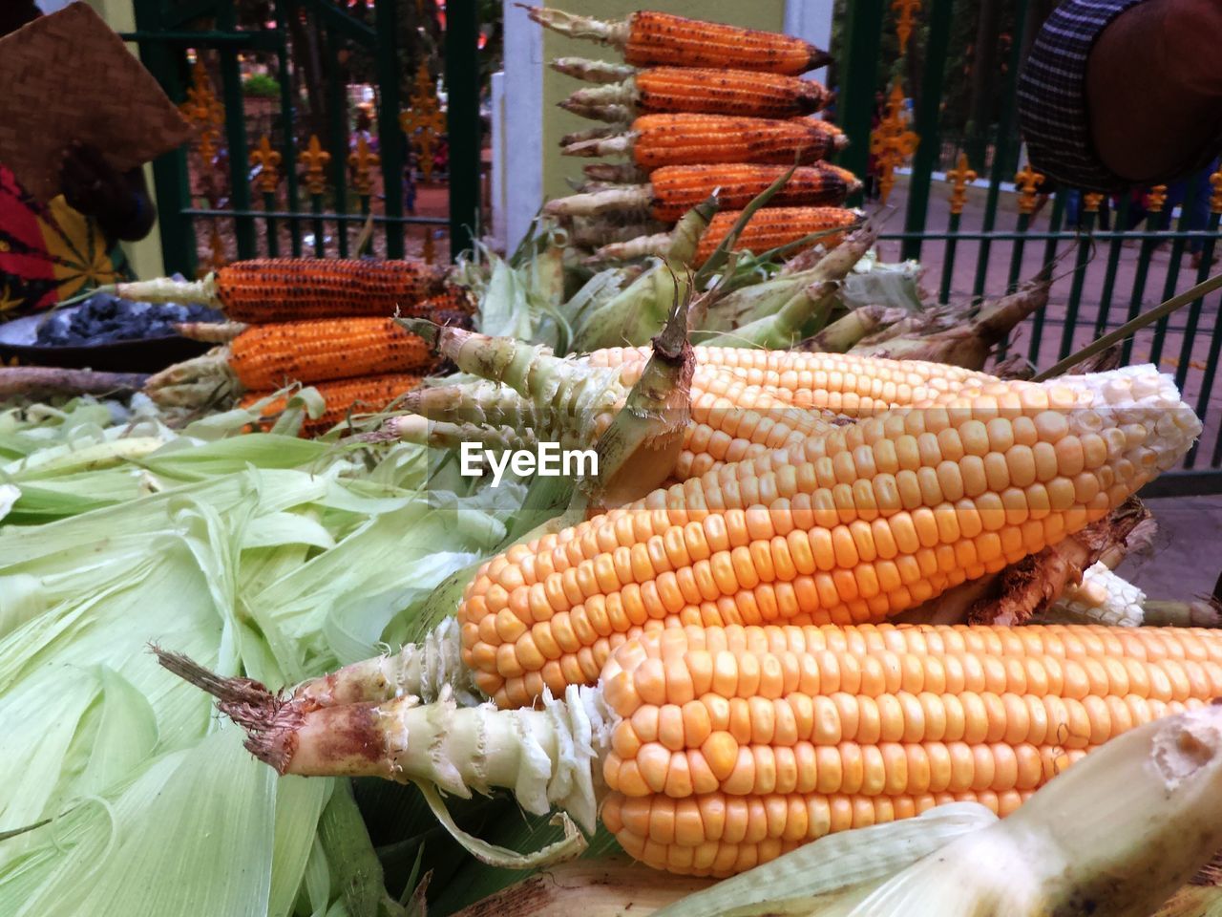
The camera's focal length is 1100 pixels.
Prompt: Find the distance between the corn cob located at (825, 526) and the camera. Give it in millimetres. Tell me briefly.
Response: Around 265 millimetres.

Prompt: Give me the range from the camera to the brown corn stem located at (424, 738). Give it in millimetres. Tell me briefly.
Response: Roughly 235 millimetres.

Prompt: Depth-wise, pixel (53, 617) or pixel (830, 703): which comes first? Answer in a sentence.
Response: Pixel (830, 703) is closer.

